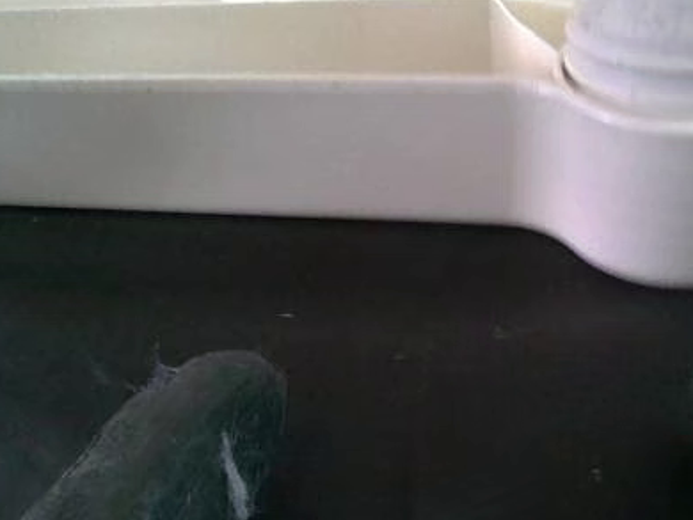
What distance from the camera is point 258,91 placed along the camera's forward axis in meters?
0.155

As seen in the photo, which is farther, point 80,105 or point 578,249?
point 80,105

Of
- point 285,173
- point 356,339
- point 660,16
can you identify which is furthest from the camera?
point 285,173

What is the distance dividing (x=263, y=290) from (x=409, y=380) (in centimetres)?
4.3

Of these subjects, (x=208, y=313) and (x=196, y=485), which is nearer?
(x=196, y=485)

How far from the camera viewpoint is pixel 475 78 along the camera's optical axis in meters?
0.138

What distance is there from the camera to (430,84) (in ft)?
0.463

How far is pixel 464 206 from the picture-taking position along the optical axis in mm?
155

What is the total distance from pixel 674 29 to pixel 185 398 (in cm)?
9.1

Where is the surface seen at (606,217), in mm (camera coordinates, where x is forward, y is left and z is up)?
(130, -49, 8)

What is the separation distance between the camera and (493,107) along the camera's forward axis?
139 mm

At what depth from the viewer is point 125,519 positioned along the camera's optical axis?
6.1 centimetres

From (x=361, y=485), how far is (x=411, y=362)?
27 mm

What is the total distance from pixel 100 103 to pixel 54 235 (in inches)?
1.47

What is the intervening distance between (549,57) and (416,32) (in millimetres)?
50

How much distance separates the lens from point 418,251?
15.6 cm

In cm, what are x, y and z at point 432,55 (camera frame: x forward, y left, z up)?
(17.9, -2.2, 5.0)

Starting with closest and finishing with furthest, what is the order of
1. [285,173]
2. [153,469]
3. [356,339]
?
[153,469], [356,339], [285,173]

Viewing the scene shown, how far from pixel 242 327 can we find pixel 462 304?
0.044m

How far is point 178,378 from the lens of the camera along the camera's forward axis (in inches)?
3.20

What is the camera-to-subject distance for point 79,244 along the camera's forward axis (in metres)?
0.182

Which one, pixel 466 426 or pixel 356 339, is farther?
pixel 356 339

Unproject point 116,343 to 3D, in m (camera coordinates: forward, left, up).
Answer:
(0.150, 0.046, -0.017)
